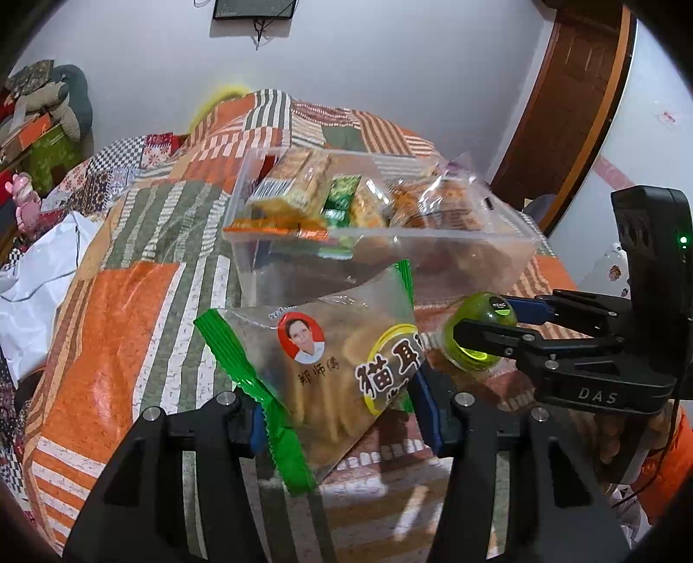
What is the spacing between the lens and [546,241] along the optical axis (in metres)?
0.357

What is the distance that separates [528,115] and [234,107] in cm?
219.3

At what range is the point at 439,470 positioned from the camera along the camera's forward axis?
11.4cm

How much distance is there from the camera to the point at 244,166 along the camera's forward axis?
0.200m

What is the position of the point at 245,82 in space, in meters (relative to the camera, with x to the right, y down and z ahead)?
(-0.536, -1.038, 1.039)

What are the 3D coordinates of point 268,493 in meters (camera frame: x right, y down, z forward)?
(-0.039, 0.107, 0.097)

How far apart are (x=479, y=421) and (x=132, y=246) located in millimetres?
299

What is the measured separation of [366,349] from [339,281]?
9.4 centimetres

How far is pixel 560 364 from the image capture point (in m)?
0.083

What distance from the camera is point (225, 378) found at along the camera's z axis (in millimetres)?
142

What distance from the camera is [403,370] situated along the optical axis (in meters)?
0.091

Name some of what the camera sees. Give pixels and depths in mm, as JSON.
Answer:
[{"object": "packet", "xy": [328, 368], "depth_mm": 80}]

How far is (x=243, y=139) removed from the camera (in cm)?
45.0

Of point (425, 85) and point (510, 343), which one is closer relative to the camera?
point (510, 343)

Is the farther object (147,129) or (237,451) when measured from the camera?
(147,129)

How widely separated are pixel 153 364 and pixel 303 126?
0.566 m

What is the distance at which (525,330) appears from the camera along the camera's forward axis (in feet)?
0.389

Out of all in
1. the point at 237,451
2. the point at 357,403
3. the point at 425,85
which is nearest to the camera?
the point at 237,451
